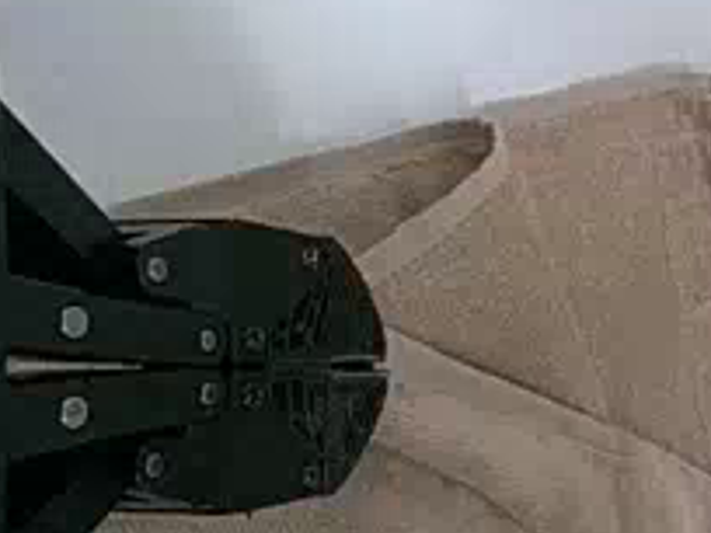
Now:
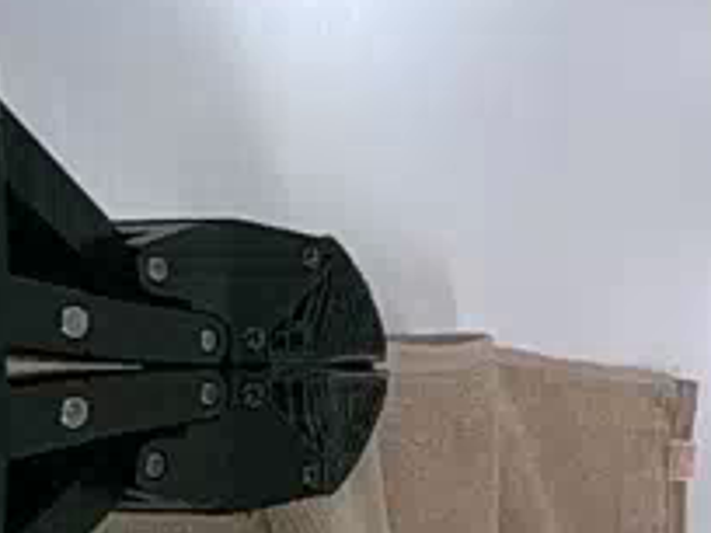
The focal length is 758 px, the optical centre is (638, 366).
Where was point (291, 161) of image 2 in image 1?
[357, 4]
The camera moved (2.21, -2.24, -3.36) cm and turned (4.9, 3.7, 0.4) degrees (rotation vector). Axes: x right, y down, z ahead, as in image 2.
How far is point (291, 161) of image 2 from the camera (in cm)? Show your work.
Match in image 1: (357, 4)
Lens distortion: small
Corrected for the turn = (357, 4) rotated by (-4.9, -3.7, -0.4) degrees = (309, 75)
Shift in y = 75 - 161 = -86 px
Pixels from centre = 75 - 366 = -291 px
Depth = (focal length * move down - pixels from centre * move ahead) / shift = (758 * (-2.24) - (-291) * (-3.36)) / (-86) = (-1697.92 - 977.76) / (-86) = -2675.68 / (-86) = 31.1 cm
